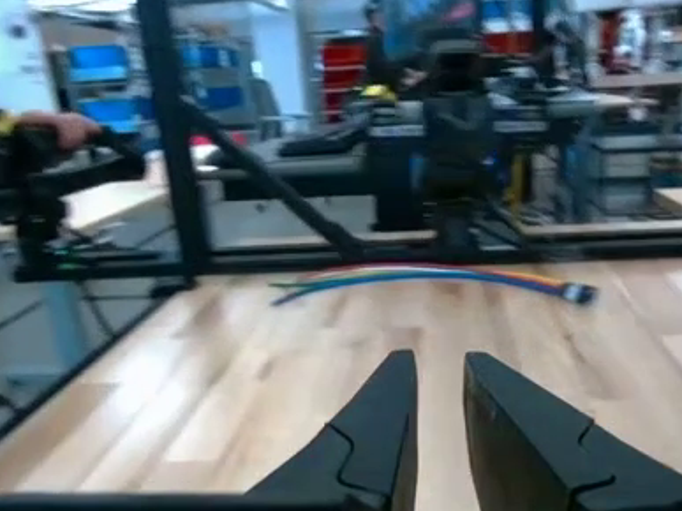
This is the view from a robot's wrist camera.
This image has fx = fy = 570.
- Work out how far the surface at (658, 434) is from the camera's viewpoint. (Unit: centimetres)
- Approx. 37.2 cm
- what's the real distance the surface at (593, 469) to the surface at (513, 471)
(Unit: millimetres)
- Approx. 15 mm
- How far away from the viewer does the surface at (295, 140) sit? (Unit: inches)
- Approx. 51.4 in
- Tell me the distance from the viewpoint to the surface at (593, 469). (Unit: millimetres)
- Approx. 60 mm
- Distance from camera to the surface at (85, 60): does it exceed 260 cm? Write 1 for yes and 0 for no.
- 1
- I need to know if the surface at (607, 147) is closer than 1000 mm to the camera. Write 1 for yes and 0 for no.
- 0
